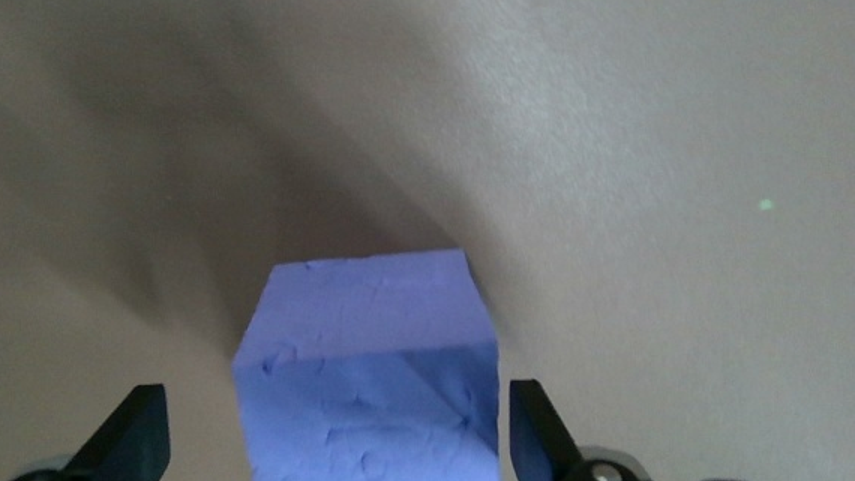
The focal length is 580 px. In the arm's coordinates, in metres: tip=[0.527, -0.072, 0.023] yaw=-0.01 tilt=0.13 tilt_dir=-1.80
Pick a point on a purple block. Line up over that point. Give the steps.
Purple block: pixel (366, 361)
Going straight down, the gripper lands at: (340, 388)
Error right in the image ≈ 0.009 m
Error up in the image ≈ 0.028 m
Image right, in the arm's axes = (cos(yaw), sin(yaw)) = (cos(-0.01), sin(-0.01)) = (1.000, -0.010)
Image up, in the arm's axes = (-sin(yaw), cos(yaw)) = (0.010, 1.000)
Move = error right * image right + error up * image up = 0.009 * (1.000, -0.010) + 0.028 * (0.010, 1.000) = (0.009, 0.028) m
Target = tip + move = (0.527, -0.072) + (0.009, 0.028) = (0.536, -0.044) m
Distance to move = sqrt(0.009^2 + 0.028^2) = 0.029 m
Lined up before the move (within 0.02 m)? 0.029 >= 0.02, so no
